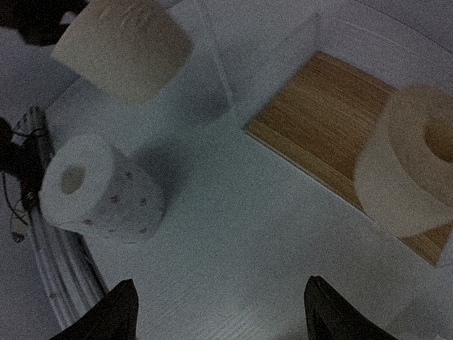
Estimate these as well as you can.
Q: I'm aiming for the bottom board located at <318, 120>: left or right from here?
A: right
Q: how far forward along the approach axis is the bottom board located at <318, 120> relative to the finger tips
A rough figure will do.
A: 22 cm
